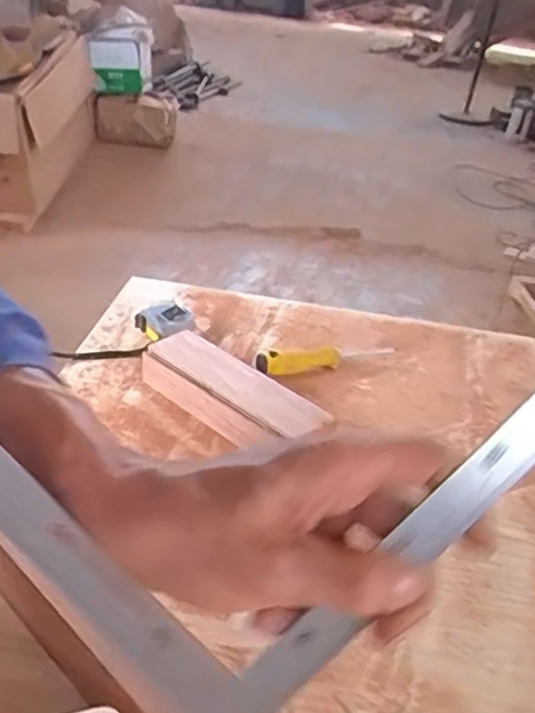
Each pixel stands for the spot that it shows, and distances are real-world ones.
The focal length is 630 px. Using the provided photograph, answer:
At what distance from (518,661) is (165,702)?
30.0cm

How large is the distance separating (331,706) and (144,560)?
318mm

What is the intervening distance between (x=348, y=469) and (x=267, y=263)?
263.9 cm

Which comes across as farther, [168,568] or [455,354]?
[455,354]

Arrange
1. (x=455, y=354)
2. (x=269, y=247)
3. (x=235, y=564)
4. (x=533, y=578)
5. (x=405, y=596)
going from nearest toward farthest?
(x=235, y=564) < (x=405, y=596) < (x=533, y=578) < (x=455, y=354) < (x=269, y=247)

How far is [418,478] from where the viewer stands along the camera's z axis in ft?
0.780

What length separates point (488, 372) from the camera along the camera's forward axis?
893 mm

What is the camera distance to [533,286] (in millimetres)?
2691

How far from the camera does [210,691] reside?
0.727 ft

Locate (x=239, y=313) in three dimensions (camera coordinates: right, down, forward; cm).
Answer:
(-4.2, -6.3, 94.5)

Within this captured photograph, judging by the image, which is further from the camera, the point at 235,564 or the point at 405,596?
the point at 405,596

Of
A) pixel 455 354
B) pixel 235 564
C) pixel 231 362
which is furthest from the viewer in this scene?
pixel 455 354

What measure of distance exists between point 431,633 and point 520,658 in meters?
0.071

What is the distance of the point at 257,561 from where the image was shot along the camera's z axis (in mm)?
204

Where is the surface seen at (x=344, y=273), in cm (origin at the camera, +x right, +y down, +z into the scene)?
(35.5, -37.3, 290.5)

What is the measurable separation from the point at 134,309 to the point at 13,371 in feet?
2.266

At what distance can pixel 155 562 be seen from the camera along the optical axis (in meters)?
0.212

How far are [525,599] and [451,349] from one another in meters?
0.439

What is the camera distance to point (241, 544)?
20.5 centimetres

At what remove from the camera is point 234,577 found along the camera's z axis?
20.3 cm

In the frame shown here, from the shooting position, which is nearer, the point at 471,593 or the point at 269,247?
the point at 471,593

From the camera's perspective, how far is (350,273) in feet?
9.566

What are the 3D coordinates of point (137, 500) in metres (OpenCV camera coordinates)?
(-0.046, 0.051, 0.218)
